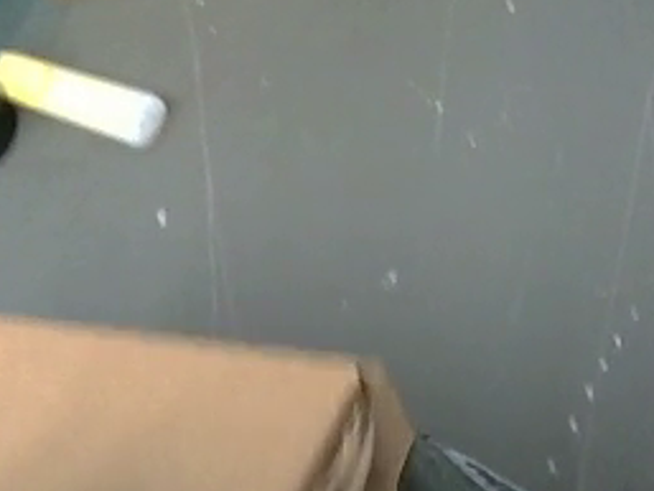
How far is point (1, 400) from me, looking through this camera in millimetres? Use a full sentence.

The distance between the lens and point (1, 400) is 179 millimetres.

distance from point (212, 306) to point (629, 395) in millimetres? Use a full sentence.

Going straight from point (212, 306) to point (629, 395) covers 156 millimetres.

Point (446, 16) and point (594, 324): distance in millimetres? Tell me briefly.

Straight-line distance, point (446, 16) to point (594, 324): 135 millimetres.

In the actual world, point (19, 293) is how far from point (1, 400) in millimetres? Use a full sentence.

Point (19, 293) and point (1, 400) are 276 millimetres apart.

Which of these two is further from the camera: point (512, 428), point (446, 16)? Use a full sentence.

Of point (512, 428) and point (446, 16), the more distant from the viewpoint is point (446, 16).

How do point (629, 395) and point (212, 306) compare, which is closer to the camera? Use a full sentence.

Between point (629, 395) and point (212, 306), the one closer to the camera is point (629, 395).

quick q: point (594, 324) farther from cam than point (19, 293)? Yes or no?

No.

